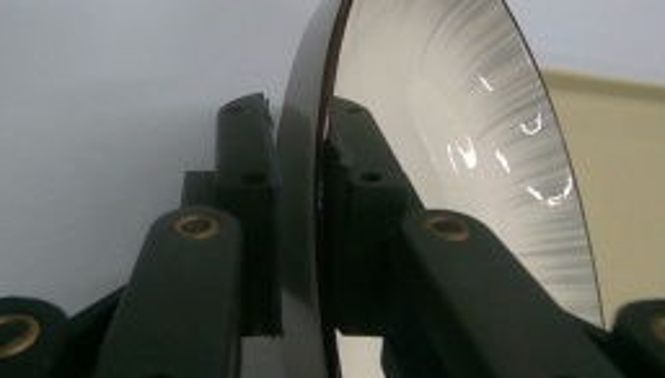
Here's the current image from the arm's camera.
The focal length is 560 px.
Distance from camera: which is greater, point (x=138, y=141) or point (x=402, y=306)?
point (x=138, y=141)

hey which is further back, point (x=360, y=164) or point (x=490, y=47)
point (x=490, y=47)

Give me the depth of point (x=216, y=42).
19.3 cm

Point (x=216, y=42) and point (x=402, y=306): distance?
14.0 cm

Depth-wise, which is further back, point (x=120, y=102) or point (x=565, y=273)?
point (x=565, y=273)

